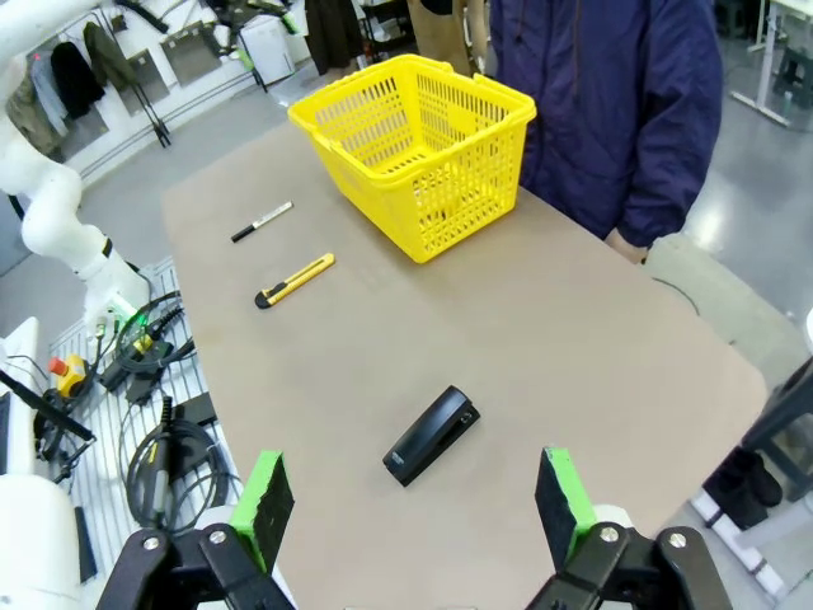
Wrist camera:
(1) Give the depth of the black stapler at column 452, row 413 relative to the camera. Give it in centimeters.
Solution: About 47.3 centimeters.
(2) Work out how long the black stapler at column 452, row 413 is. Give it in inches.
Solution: About 4.5 inches.
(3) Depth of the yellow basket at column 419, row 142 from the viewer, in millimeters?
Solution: About 858 millimeters.
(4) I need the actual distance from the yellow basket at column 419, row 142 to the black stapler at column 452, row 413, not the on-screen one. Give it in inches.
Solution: About 23.0 inches.
